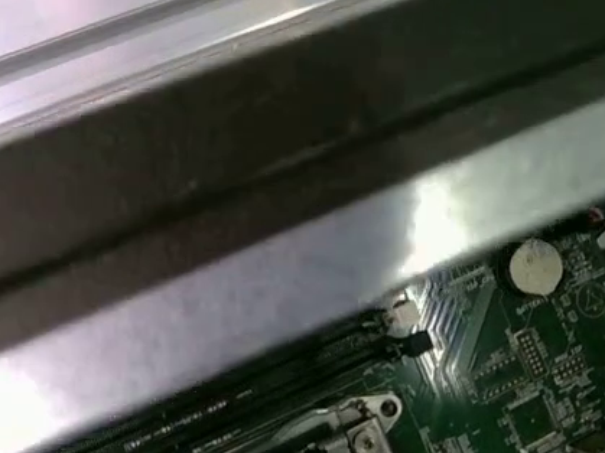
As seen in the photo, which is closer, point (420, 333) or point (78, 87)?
point (420, 333)

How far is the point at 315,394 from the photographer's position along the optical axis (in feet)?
0.609

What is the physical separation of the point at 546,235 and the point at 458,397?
0.063m

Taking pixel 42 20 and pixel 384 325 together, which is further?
pixel 42 20

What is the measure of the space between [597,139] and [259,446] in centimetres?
15.9

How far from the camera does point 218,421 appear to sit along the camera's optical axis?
0.179 metres

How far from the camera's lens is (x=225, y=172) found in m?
0.037

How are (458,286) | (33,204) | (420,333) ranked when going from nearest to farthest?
(33,204) → (420,333) → (458,286)

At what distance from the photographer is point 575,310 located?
0.690 ft

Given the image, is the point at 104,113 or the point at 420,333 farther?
the point at 420,333

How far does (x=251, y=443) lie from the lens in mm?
179

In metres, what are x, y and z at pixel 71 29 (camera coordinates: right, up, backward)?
(-0.085, 0.072, -0.207)

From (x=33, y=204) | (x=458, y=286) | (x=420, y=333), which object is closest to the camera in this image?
(x=33, y=204)

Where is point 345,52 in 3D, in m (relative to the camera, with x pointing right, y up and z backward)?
(0.003, 0.012, -0.039)

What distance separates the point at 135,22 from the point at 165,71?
22 mm

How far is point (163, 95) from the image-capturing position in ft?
0.119

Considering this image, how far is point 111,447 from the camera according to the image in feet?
0.563

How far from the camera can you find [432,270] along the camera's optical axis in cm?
4.1

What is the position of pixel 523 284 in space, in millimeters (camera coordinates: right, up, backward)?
(76, -20, -201)

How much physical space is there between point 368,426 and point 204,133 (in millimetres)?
167

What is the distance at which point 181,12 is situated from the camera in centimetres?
21.6

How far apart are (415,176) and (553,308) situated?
0.190 metres

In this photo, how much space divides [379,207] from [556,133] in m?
0.015
